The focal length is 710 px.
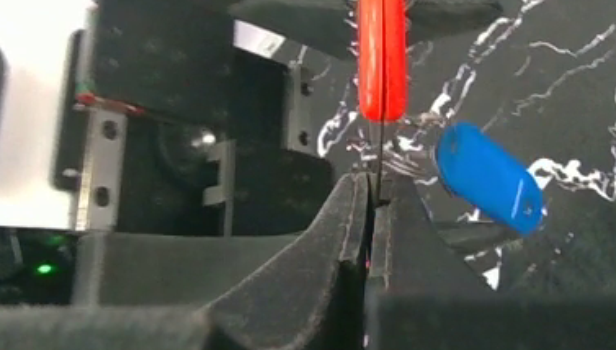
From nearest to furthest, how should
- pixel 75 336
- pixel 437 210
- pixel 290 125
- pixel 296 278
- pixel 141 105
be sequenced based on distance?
pixel 75 336 < pixel 296 278 < pixel 141 105 < pixel 290 125 < pixel 437 210

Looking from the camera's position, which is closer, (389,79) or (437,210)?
(389,79)

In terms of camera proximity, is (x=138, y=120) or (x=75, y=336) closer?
(x=75, y=336)

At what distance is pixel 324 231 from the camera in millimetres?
109

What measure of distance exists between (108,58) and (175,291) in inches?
2.73

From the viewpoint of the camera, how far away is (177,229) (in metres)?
0.23

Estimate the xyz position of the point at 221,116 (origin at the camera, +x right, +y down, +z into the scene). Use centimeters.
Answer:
(-2.8, -1.9, 23.9)

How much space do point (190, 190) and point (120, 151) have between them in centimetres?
2.7

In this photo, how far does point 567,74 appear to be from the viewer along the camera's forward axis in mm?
413

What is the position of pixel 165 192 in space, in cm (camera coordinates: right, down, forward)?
(-4.3, 0.5, 22.8)

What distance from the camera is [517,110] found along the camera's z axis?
435mm

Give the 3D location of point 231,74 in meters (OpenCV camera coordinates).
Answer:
(-0.025, -0.034, 0.242)

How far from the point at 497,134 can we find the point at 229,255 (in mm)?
278

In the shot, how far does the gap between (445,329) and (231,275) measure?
177 mm

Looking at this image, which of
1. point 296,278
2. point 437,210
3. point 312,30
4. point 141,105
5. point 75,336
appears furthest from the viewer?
point 437,210

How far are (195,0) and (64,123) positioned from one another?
53 mm

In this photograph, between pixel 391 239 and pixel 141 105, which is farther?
pixel 141 105

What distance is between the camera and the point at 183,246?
206mm

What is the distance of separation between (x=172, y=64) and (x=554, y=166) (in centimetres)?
26.7

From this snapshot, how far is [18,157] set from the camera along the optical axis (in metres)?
0.21

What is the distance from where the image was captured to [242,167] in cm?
23.8

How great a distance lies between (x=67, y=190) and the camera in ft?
0.71

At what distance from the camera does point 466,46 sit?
46.9cm
